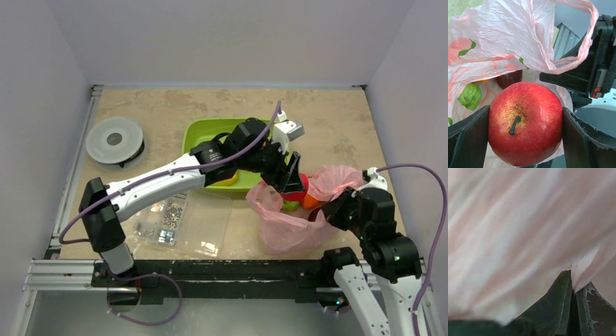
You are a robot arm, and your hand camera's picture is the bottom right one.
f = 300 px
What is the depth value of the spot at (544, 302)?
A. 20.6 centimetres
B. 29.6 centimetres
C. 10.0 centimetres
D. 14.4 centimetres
C.
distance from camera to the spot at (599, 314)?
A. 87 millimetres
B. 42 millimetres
A.
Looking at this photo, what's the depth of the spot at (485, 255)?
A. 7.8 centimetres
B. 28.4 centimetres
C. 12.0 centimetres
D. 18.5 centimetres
C.
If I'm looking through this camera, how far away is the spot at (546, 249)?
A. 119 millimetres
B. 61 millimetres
A.
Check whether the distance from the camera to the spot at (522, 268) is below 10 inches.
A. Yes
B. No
A.
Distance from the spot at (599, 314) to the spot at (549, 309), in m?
0.015 metres
